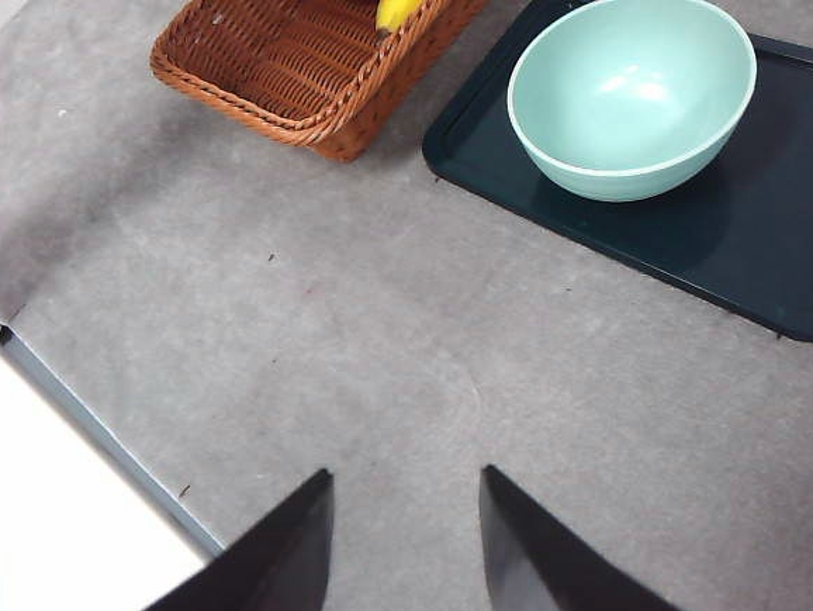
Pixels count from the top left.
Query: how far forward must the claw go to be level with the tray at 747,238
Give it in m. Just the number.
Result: 0.221
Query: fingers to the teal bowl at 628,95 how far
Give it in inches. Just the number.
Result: 13.3
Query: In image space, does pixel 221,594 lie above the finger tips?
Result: no
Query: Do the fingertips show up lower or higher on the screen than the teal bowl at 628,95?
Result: lower
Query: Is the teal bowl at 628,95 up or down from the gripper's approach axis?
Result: up
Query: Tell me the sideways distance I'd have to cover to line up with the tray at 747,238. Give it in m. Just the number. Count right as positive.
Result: +0.177
